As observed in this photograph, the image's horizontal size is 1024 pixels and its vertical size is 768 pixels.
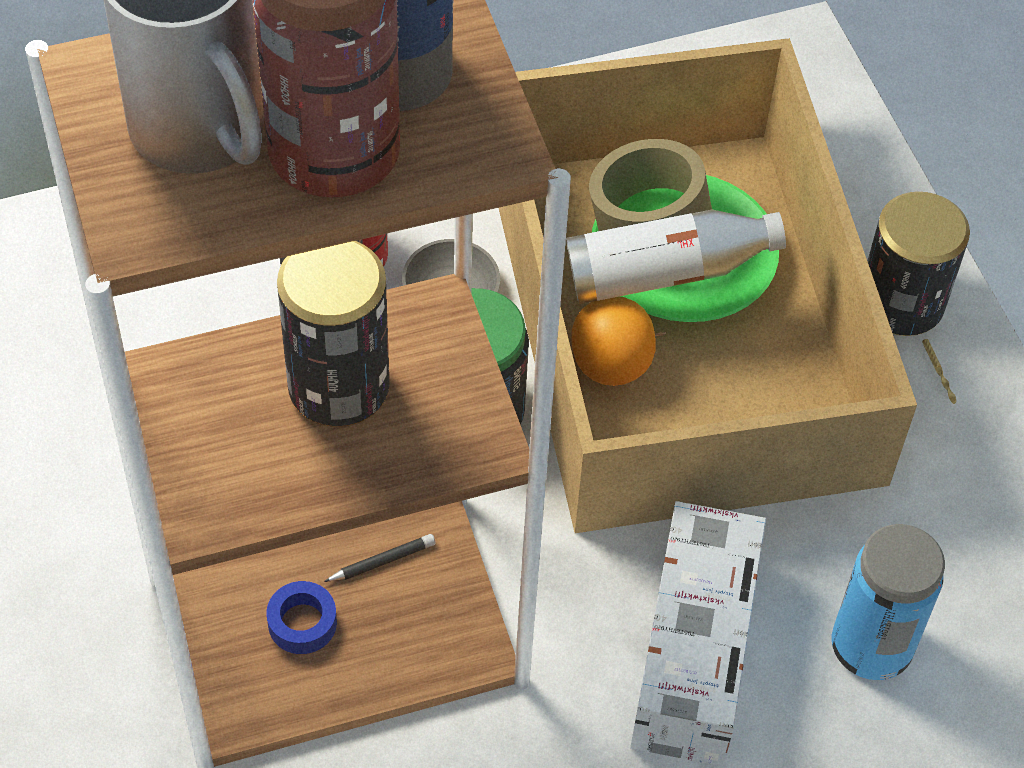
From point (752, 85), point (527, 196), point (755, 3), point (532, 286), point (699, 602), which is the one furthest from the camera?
point (755, 3)

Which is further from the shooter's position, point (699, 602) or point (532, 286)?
point (532, 286)

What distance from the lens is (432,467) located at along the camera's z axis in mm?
1369

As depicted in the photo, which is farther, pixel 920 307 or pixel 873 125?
pixel 873 125

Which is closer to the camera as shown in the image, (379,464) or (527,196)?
(527,196)

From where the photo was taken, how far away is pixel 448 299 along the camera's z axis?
56.80 inches

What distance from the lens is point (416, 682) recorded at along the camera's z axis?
1.610 m

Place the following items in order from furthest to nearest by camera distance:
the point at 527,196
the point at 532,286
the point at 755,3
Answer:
the point at 755,3 > the point at 532,286 > the point at 527,196

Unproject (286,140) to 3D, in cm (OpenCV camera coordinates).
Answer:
(-11.3, -12.2, 107.9)

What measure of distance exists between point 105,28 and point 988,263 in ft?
4.099

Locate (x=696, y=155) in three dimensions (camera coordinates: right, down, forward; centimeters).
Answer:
(15.5, -19.2, 179.9)

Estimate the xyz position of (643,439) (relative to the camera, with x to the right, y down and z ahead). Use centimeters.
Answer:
(9.9, 4.2, 160.9)

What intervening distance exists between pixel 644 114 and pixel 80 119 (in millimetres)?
817

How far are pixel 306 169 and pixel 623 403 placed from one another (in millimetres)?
716

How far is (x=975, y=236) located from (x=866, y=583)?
1.376 meters

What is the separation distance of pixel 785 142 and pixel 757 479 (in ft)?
1.109

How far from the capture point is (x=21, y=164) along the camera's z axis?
2851mm

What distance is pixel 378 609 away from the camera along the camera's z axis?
5.390 feet

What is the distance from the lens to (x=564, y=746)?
5.248 ft

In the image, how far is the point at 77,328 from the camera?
5.893ft

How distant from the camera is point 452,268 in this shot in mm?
1835

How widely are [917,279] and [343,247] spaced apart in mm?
612

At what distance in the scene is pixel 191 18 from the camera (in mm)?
1121
